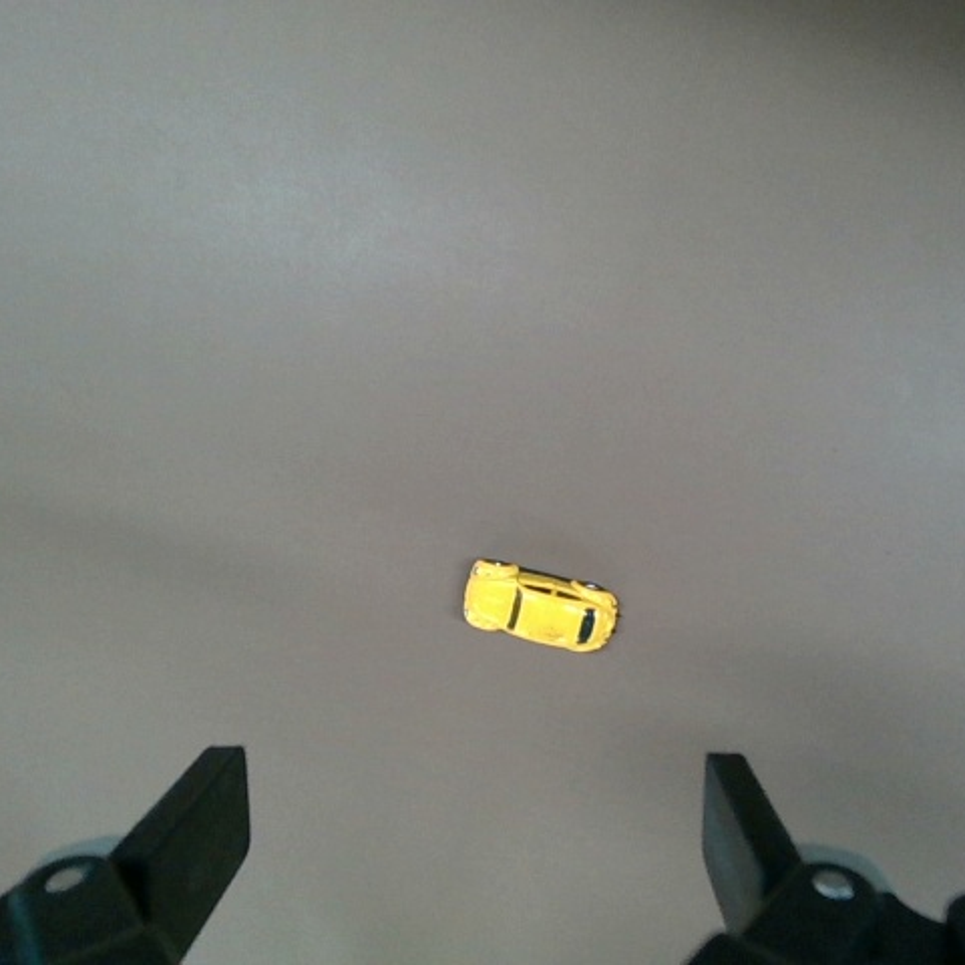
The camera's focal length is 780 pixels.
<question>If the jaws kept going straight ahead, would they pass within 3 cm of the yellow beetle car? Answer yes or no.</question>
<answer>No</answer>
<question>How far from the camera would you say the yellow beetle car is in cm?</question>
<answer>Approximately 52.1 cm</answer>
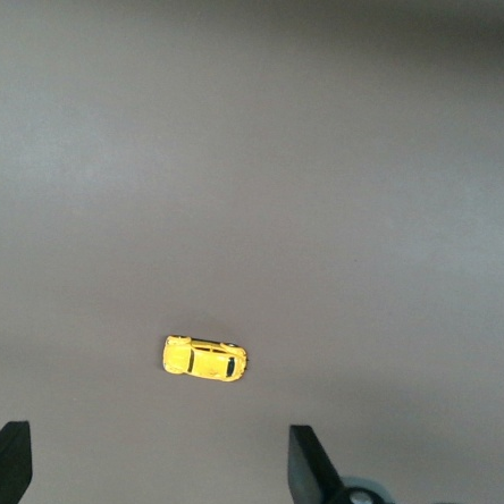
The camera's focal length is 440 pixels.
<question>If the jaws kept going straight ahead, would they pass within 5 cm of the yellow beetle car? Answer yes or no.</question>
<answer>No</answer>
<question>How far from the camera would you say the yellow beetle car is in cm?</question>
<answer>Approximately 54.3 cm</answer>
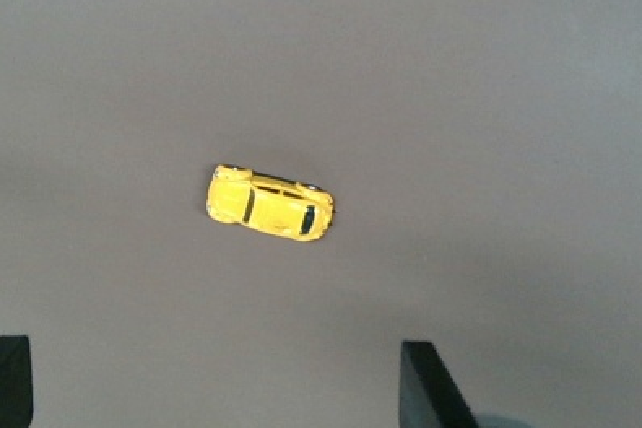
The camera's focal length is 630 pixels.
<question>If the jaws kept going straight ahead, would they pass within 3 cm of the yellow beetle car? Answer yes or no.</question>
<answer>No</answer>
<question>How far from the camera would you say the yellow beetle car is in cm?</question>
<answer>Approximately 51.1 cm</answer>
